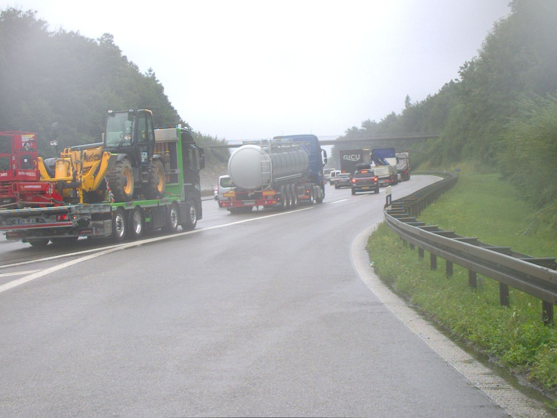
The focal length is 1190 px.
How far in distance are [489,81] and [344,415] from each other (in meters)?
58.0

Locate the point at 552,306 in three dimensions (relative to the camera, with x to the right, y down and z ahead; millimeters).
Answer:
(2631, 922, 11472)

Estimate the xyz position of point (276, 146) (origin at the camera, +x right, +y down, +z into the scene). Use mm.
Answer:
(-90, -2722, 52065)

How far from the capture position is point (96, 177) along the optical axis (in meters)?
31.3

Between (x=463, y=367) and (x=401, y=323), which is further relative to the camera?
(x=401, y=323)

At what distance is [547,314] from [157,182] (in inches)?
888

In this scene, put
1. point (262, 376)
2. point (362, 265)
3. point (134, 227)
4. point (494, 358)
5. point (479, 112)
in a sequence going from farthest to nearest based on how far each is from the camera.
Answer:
1. point (479, 112)
2. point (134, 227)
3. point (362, 265)
4. point (494, 358)
5. point (262, 376)

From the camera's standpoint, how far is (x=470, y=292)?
48.5 ft

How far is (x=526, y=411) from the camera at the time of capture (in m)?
8.05

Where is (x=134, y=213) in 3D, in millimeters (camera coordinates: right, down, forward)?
(-3730, 102, 30897)

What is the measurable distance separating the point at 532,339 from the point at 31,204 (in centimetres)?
2040

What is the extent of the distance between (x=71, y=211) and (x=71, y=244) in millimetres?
2477

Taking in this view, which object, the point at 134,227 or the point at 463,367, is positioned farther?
the point at 134,227

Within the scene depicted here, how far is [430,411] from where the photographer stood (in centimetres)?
811

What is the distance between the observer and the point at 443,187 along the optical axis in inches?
2085

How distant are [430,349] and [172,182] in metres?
24.4

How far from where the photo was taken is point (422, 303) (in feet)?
49.1

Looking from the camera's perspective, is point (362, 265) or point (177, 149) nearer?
point (362, 265)

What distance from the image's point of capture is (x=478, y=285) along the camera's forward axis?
50.4 ft

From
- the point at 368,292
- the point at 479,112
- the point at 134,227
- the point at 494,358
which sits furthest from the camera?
the point at 479,112

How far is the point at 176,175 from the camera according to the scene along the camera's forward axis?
36522mm

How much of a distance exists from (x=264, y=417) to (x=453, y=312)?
5493 millimetres

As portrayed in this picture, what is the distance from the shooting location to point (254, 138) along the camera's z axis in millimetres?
53221
